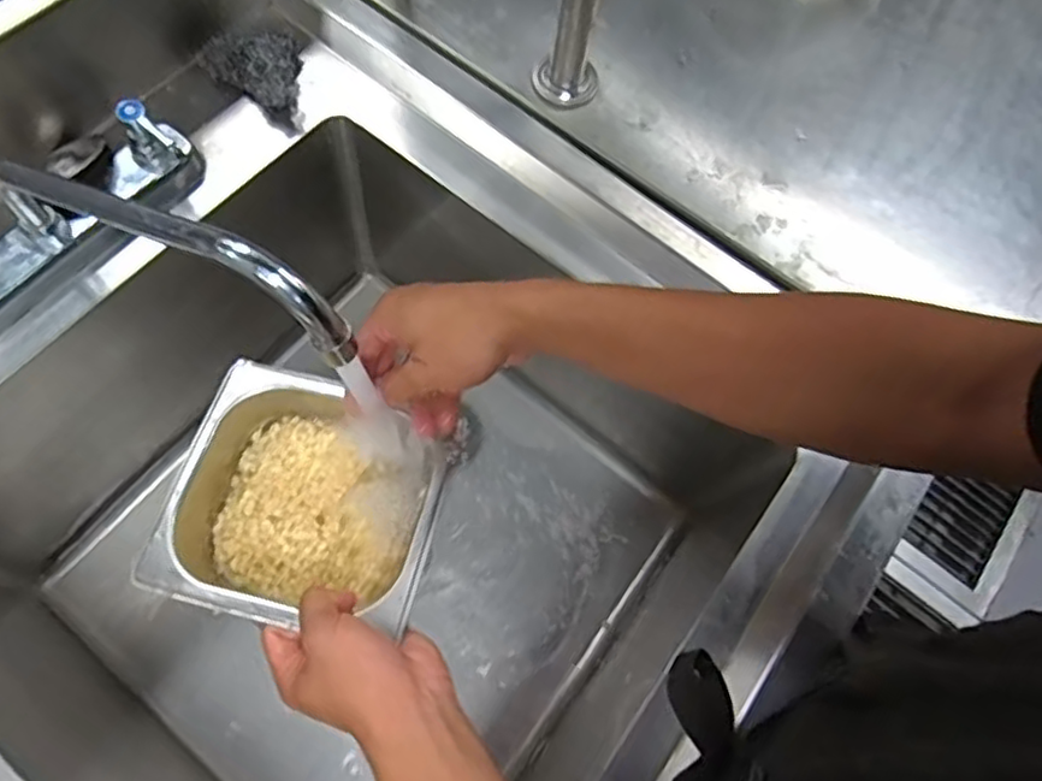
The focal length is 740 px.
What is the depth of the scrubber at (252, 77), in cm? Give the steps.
Edges: (281, 29), (281, 128)
Actual size ≈ 9.1 cm
Size in the image = 128 − 29 = 99 px
Distance = focal length × actual size ÷ size in the image = 740 × 9.1 ÷ 99 = 68.0 cm
